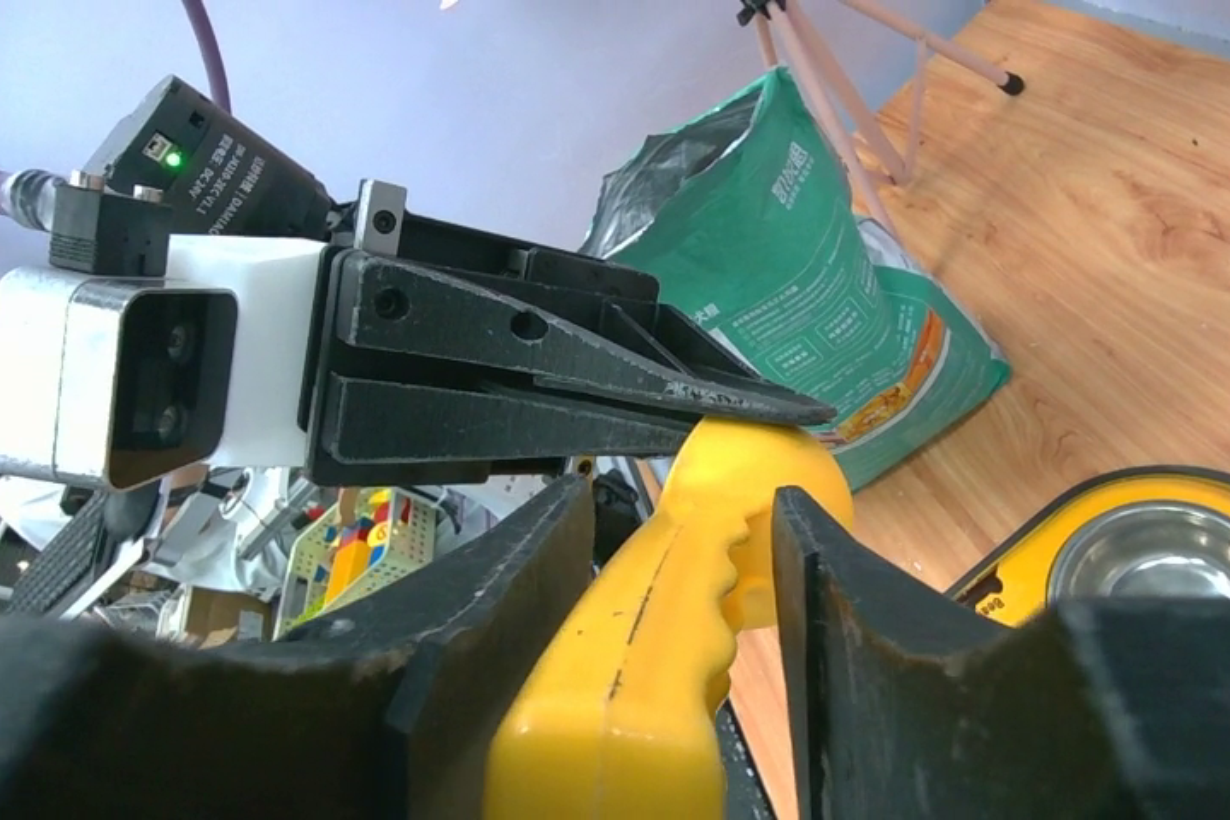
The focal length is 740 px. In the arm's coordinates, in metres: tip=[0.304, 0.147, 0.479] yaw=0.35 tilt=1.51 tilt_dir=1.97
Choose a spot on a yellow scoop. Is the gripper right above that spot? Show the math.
Yellow scoop: at (602, 752)
Going straight down, the gripper lands at: (685, 498)
Gap right in the image: about 0.025 m, after correcting for the viewing angle (in raw pixels, the point is left of the landing spot)
Gap up in the image: about -0.057 m
Image right, in the arm's axes = (cos(yaw), sin(yaw)) = (cos(0.35), sin(0.35)) = (0.939, 0.343)
Image up, in the arm's axes = (-sin(yaw), cos(yaw)) = (-0.343, 0.939)
Move = gap right * image right + gap up * image up = 0.025 * (0.939, 0.343) + (-0.057) * (-0.343, 0.939) = (0.043, -0.045) m
New position = tip + move = (0.304, 0.147) + (0.043, -0.045) = (0.347, 0.102) m
Length of the move = sqrt(0.043^2 + (-0.045)^2) = 0.062 m
Lined up (within 0.02 m)? 0.062 >= 0.02, so no
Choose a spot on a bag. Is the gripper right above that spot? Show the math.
Bag: at (723, 212)
Going straight down, the gripper lands at: (685, 498)
Gap right in the image: about -0.069 m, after correcting for the viewing angle (in raw pixels, the point is right of the landing spot)
Gap up in the image: about 0.249 m
Image right, in the arm's axes = (cos(yaw), sin(yaw)) = (cos(0.35), sin(0.35)) = (0.939, 0.343)
Image up, in the arm's axes = (-sin(yaw), cos(yaw)) = (-0.343, 0.939)
Move = gap right * image right + gap up * image up = -0.069 * (0.939, 0.343) + 0.249 * (-0.343, 0.939) = (-0.150, 0.210) m
New position = tip + move = (0.304, 0.147) + (-0.150, 0.210) = (0.154, 0.357) m
Length of the move = sqrt((-0.150)^2 + 0.210^2) = 0.258 m
Lined up (within 0.02 m)? 0.258 >= 0.02, so no
